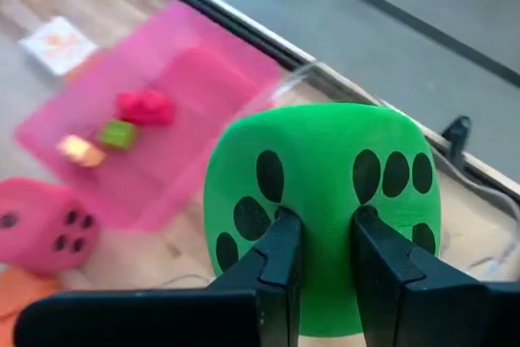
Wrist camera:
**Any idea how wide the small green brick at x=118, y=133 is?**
Approx. 4.0 cm

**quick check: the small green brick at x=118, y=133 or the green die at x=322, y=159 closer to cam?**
The green die

